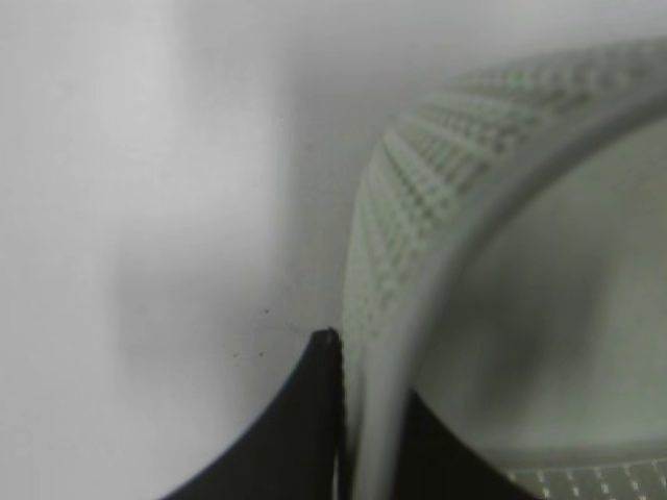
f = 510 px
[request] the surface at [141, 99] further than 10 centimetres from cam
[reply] yes
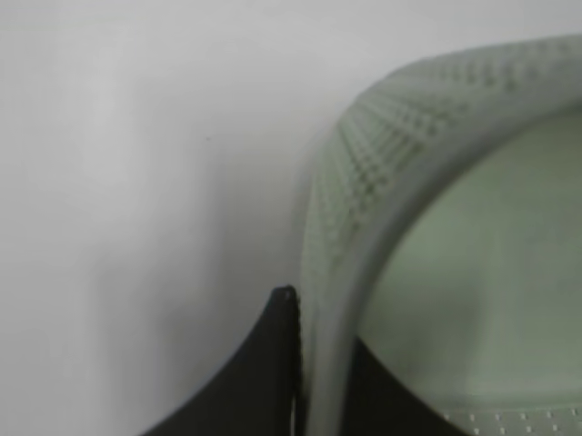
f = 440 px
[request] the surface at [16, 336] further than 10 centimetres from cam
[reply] yes
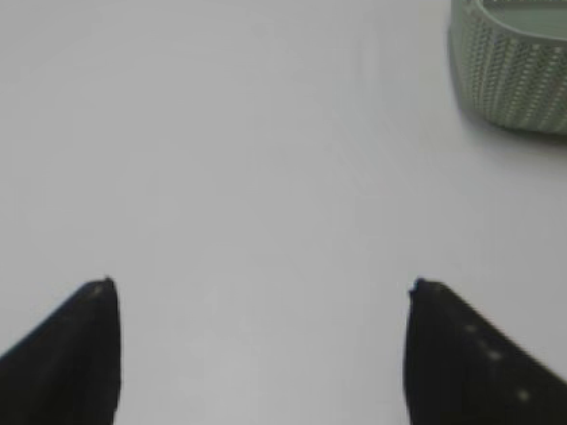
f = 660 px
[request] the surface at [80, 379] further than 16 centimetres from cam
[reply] no
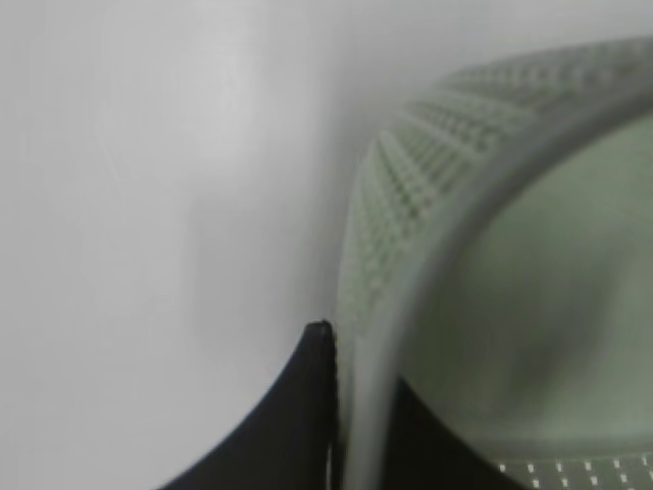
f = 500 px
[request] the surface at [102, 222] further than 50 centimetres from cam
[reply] no
